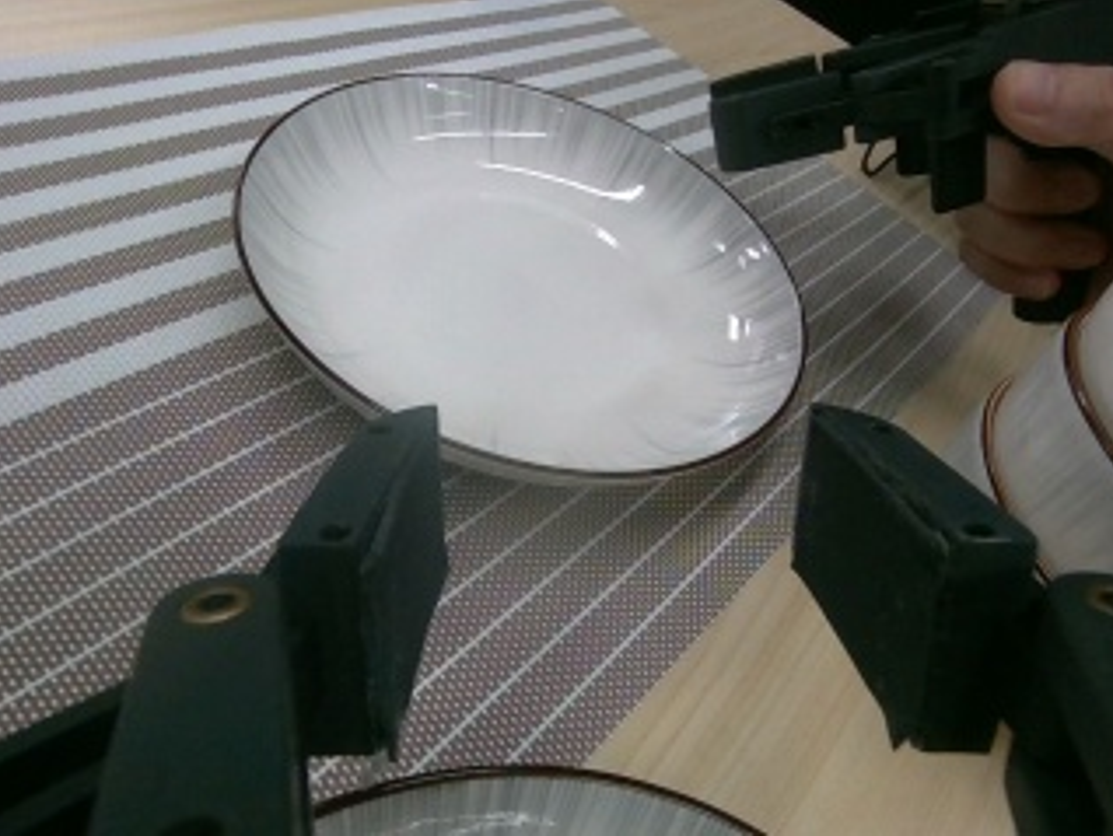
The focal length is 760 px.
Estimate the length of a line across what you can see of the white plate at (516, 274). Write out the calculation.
Actual size ~ 17.4 cm
Edge pixels: (256, 150), (779, 411)
Size in the image = sqrt((779 - 256)**2 + (411 - 150)**2) = 585 px
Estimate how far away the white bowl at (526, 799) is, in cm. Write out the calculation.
Actual size ~ 6.4 cm
Edge pixels: (327, 801), (698, 801)
Size in the image = 698 - 327 = 371 px
Distance from the camera = focal length * actual size / size in the image = 760 * 6.4 / 371 = 13.1 cm
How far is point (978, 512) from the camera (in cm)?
7.2
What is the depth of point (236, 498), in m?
0.19
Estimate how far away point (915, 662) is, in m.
0.07
